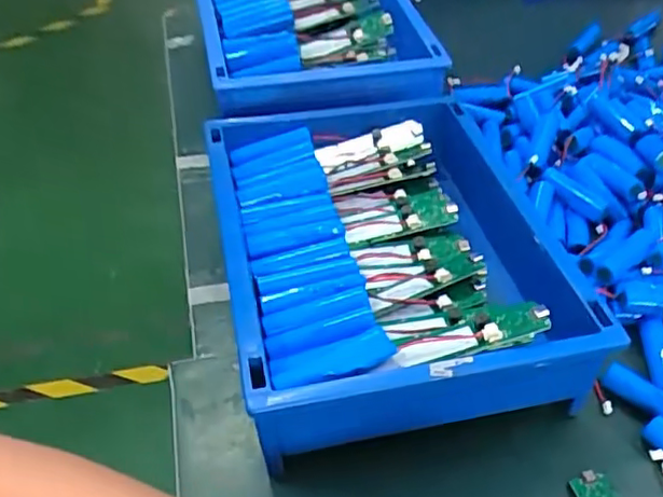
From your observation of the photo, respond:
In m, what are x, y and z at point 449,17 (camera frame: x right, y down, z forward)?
(0.168, -0.311, 0.970)

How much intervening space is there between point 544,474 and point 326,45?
0.435 meters

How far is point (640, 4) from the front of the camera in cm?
100.0

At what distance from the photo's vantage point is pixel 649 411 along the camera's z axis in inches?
15.95

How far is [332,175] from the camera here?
1.792 ft

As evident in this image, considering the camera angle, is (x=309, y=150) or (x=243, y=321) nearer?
(x=243, y=321)

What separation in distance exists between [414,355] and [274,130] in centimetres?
27.2

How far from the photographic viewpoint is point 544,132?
63.3cm

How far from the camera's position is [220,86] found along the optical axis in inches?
24.04

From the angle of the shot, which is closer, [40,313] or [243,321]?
[243,321]

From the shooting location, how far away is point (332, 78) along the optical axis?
0.621 m

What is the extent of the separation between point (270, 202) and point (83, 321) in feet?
4.609

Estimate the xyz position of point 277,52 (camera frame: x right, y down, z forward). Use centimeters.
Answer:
(-4.6, -17.5, 66.0)

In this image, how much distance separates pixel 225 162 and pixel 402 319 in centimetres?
19.4

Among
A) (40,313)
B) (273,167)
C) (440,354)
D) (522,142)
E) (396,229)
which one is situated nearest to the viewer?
(440,354)

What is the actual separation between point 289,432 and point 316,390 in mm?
34

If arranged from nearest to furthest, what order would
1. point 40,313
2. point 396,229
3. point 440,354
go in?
point 440,354 < point 396,229 < point 40,313

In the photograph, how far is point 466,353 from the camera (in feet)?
1.153

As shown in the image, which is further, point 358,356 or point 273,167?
point 273,167

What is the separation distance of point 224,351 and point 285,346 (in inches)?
4.01

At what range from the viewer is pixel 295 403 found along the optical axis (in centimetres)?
33.6

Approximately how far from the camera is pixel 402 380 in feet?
1.127

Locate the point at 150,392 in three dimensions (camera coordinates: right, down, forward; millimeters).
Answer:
(-373, 307, 1393)
